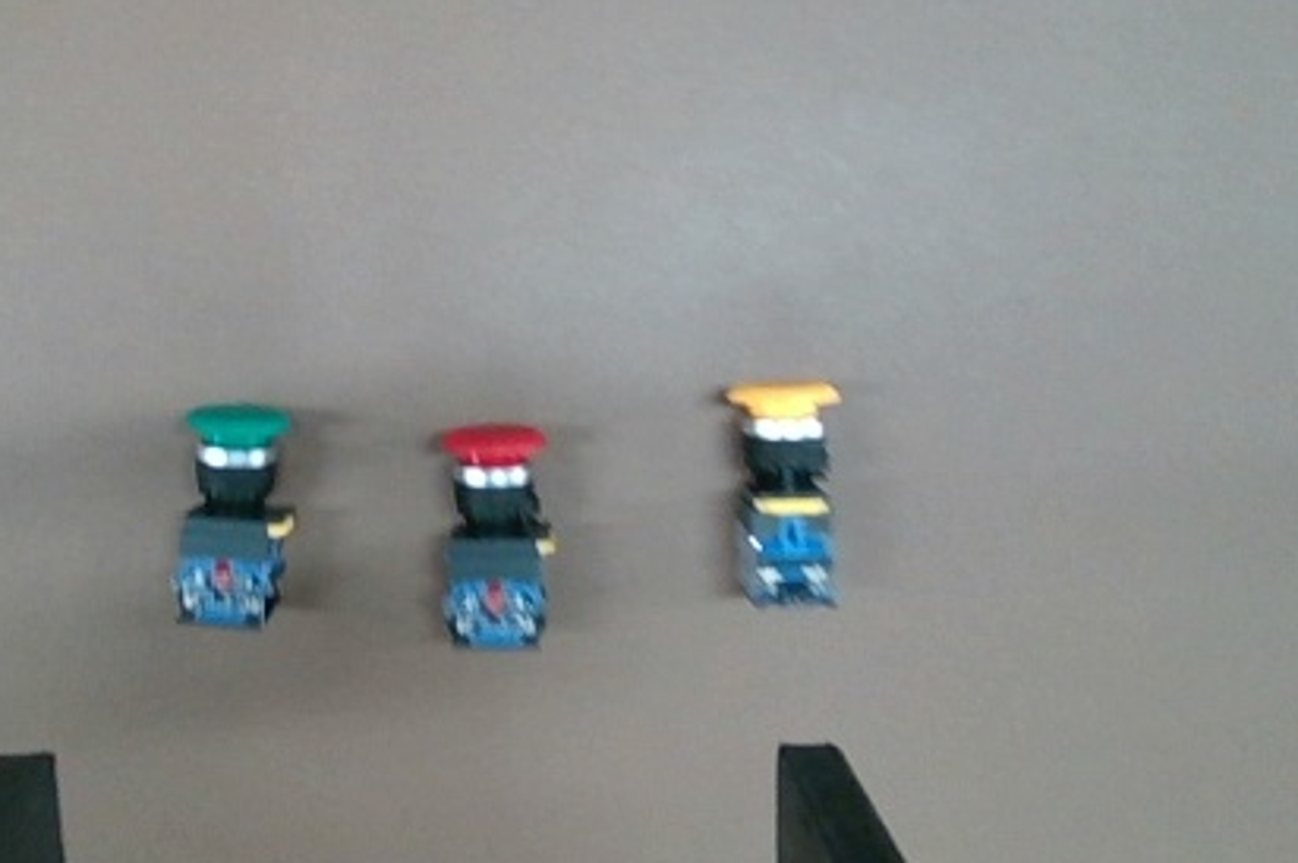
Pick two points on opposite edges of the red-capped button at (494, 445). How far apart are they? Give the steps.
Actual span: about 3.7 cm
Opposite edges: (442, 445), (543, 445)
Span in pixels = 543 - 442 = 101 px
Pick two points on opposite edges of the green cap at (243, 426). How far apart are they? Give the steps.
Actual span: about 3.6 cm
Opposite edges: (190, 426), (291, 426)
Span in pixels = 291 - 190 = 101 px
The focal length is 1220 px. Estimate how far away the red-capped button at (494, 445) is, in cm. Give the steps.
Depth = focal length * actual span / span in pixels = 1220 * 3.7 / 101 = 44.7 cm
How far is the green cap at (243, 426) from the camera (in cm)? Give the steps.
Depth = focal length * actual span / span in pixels = 1220 * 3.6 / 101 = 43.5 cm
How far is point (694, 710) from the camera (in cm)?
46.1
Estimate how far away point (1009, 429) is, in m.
0.45
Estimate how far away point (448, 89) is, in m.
0.46
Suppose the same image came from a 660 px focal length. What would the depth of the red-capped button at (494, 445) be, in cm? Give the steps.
Depth = focal length * actual span / span in pixels = 660 * 3.7 / 101 = 24.2 cm
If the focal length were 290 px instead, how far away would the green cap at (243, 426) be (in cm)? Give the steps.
Depth = focal length * actual span / span in pixels = 290 * 3.6 / 101 = 10.3 cm
